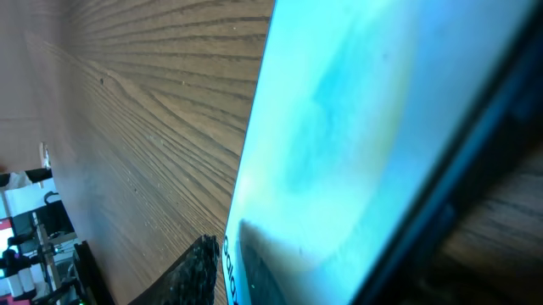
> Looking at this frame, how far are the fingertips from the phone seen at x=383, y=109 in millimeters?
60 millimeters
